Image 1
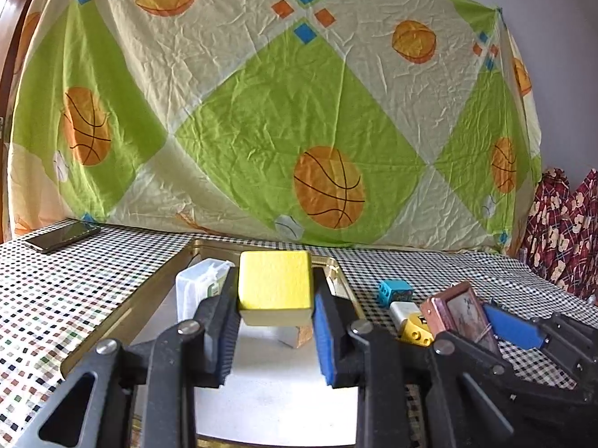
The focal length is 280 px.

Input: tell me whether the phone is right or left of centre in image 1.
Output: Left
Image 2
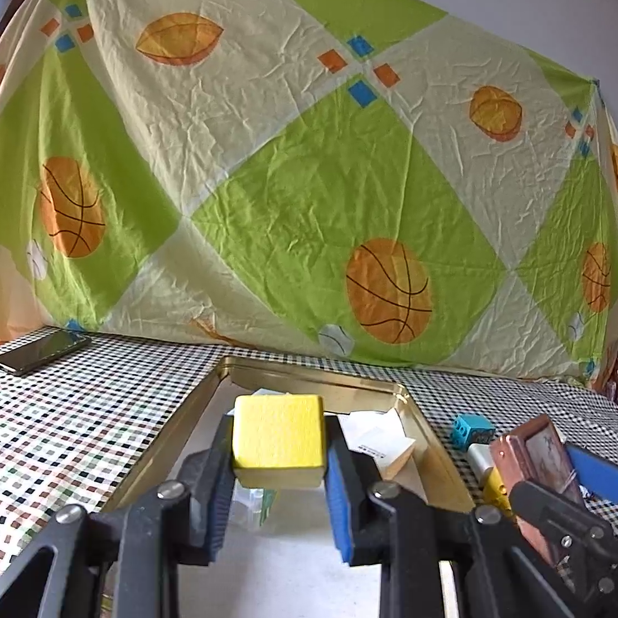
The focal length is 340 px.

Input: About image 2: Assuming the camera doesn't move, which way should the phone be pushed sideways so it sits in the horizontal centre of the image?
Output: Right
